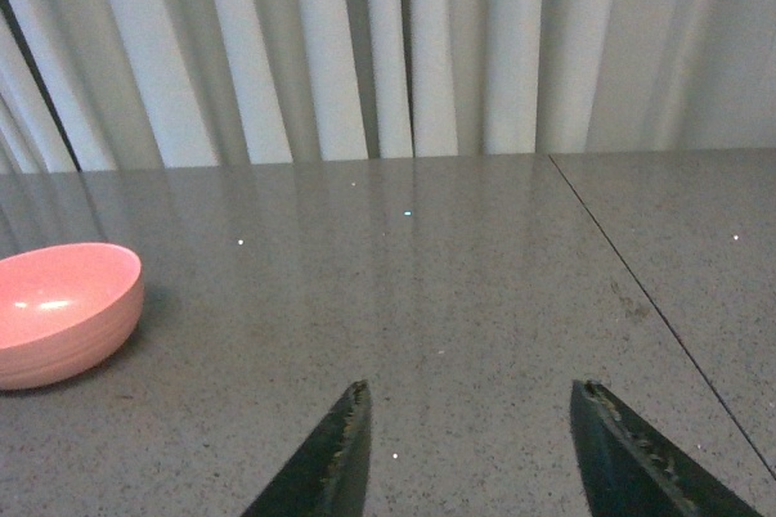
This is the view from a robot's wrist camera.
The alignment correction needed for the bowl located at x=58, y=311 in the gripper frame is 28.5 cm to the left and 15.2 cm down.
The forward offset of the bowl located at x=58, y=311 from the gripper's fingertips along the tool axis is 25.2 cm.
